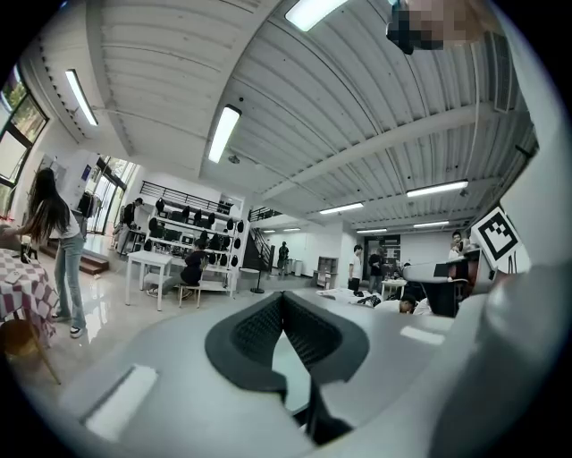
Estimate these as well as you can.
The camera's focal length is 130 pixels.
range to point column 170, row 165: 264.5 cm.
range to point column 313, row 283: 542.7 cm.
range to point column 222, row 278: 362.1 cm.
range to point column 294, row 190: 369.6 cm.
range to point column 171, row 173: 269.4 cm.
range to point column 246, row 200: 391.2 cm.
